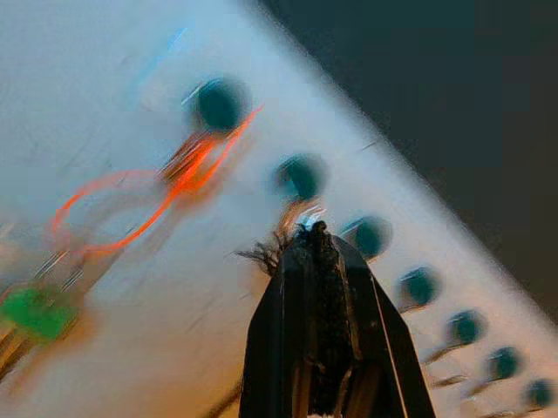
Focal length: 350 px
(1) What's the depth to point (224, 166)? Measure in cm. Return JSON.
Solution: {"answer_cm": 14.1}
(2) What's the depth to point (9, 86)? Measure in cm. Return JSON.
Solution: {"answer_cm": 12.2}
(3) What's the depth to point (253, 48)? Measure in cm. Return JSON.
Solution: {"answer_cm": 13.5}
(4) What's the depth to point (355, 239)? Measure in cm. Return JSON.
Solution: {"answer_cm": 15.6}
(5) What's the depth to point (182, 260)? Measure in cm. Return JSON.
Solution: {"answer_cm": 14.4}
